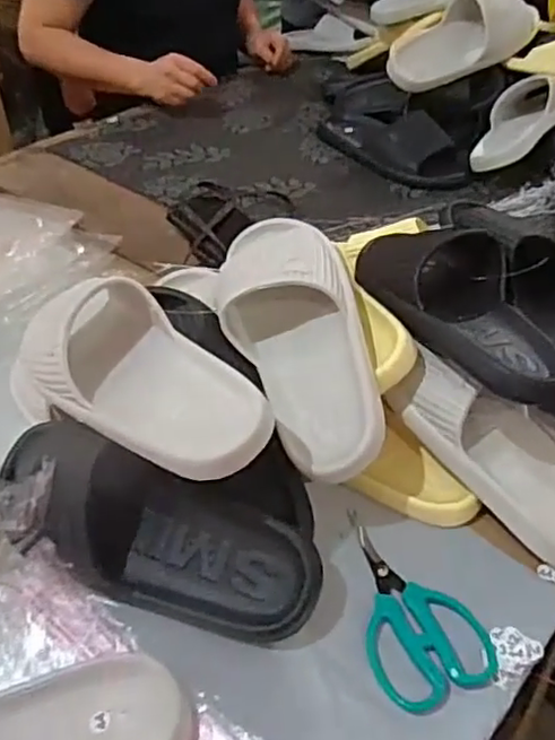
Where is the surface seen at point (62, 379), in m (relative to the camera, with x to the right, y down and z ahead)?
(-0.155, 0.006, 0.510)

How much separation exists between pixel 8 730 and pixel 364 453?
29.3cm

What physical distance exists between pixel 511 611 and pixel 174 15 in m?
1.31

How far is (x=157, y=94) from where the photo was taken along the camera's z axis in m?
1.17

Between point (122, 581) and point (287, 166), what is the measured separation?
0.75 metres

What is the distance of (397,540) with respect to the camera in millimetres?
594

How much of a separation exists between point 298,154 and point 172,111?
0.26 metres

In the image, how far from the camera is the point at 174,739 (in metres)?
0.45

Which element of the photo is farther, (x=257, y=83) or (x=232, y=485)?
(x=257, y=83)

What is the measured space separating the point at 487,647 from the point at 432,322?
0.825 ft

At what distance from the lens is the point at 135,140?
112.6 centimetres

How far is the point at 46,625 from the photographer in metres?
0.51

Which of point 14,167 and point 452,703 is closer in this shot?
point 452,703

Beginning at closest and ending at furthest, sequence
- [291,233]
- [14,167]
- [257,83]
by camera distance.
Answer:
[291,233]
[14,167]
[257,83]

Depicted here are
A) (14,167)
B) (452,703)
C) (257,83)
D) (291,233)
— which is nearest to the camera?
(452,703)

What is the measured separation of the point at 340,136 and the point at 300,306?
0.45 m

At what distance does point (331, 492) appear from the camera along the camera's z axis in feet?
1.97

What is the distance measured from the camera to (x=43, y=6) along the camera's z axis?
3.828ft

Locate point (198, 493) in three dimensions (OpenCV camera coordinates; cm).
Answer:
(-6.1, 9.5, 54.4)

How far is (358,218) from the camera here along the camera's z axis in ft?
3.12

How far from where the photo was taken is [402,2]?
1.22 metres

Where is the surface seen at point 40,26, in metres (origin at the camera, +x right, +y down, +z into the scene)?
(-0.402, -0.585, 1.173)

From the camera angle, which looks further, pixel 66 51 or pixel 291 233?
pixel 66 51
